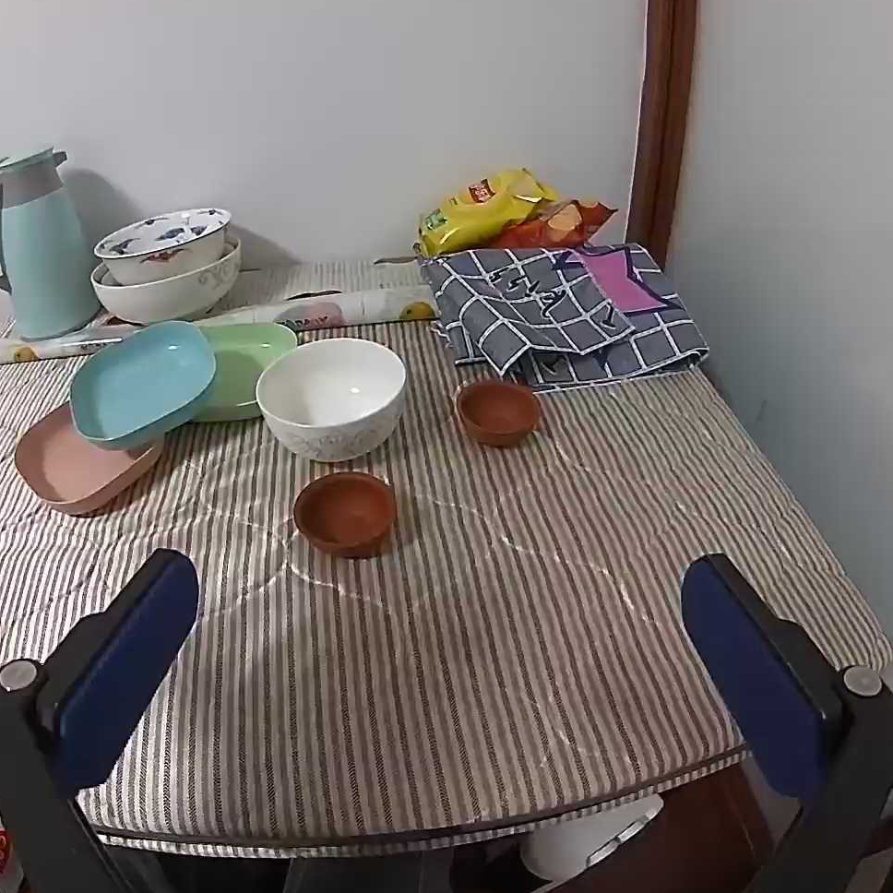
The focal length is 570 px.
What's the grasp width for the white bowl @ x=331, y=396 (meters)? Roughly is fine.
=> It measures about 0.12 meters.
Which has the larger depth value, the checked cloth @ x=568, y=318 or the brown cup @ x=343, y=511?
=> That would be the checked cloth.
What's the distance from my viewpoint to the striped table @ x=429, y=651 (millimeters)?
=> I'd say 328 millimeters.
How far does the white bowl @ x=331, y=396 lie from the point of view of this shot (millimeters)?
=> Roughly 498 millimeters from the viewpoint.
